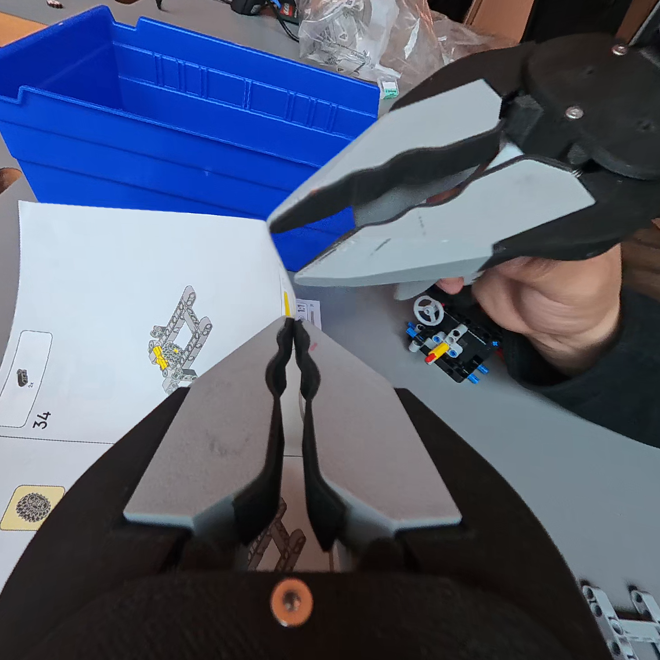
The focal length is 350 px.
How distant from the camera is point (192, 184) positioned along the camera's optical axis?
25.6cm

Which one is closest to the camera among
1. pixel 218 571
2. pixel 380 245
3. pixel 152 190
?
pixel 218 571

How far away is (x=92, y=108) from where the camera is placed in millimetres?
213

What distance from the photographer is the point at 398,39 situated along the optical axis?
489mm

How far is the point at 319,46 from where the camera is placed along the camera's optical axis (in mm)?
457

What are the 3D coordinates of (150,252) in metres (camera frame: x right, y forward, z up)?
(-0.091, 0.173, 0.038)

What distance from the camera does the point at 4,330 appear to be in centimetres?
20.5

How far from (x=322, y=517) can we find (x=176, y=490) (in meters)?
0.031

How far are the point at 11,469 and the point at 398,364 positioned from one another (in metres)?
0.253

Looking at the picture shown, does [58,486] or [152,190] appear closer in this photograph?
[58,486]

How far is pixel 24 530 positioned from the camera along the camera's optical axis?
0.143m

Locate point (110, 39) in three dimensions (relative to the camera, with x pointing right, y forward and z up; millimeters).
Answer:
(-219, 349, 283)

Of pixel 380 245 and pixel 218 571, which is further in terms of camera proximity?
pixel 380 245

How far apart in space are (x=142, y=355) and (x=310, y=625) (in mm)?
193

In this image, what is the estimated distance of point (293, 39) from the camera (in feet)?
1.844

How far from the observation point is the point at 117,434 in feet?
0.599

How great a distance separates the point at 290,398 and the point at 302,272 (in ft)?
0.409

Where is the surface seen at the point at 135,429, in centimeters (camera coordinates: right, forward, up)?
(-4.6, 7.7, -2.4)

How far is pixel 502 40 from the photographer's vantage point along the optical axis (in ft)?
2.108

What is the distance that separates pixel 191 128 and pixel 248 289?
34.1 cm

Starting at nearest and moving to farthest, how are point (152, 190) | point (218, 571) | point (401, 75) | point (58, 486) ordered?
1. point (218, 571)
2. point (58, 486)
3. point (152, 190)
4. point (401, 75)

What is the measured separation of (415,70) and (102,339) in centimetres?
52.9
